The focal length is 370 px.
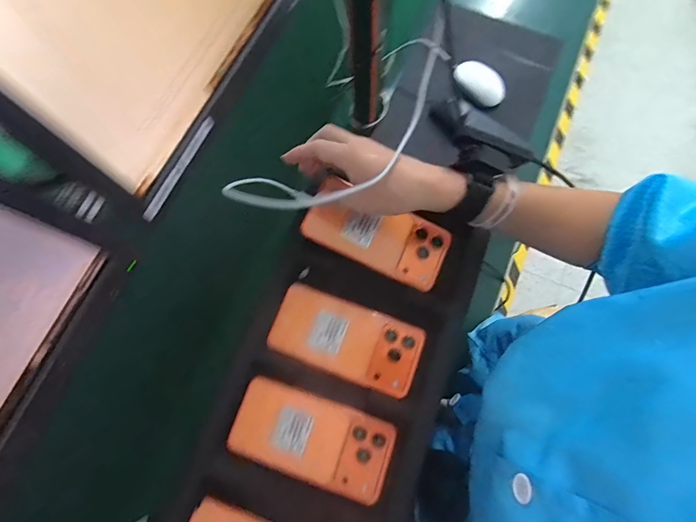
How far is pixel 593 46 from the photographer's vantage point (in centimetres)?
166.2

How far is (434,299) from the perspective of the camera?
41.5 centimetres

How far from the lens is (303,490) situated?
14.25 inches

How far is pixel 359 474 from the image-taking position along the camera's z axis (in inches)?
14.49

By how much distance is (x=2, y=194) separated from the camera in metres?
0.162

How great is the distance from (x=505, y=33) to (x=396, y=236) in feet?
2.026

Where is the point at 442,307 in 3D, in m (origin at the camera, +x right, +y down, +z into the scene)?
(0.107, 0.052, 0.413)

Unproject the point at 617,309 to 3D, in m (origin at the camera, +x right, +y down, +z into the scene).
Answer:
(0.213, 0.038, 0.290)

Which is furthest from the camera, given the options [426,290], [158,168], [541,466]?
[426,290]

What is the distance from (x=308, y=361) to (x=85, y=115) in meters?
0.296

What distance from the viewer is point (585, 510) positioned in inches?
9.09

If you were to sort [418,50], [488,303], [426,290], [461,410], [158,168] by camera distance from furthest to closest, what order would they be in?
[418,50] > [488,303] > [461,410] > [426,290] > [158,168]

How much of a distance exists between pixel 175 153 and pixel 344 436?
1.007ft

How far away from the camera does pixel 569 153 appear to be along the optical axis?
5.138 ft

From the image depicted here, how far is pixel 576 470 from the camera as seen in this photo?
0.825 feet

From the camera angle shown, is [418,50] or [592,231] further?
[418,50]

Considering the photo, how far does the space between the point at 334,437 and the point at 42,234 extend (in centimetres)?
30.8

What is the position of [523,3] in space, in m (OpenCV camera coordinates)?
(0.481, -0.706, 1.009)

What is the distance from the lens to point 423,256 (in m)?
0.426

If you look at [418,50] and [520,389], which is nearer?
[520,389]

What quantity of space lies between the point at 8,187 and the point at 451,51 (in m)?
0.824

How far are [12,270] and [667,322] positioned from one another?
1.276 feet

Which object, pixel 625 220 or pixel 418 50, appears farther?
pixel 418 50
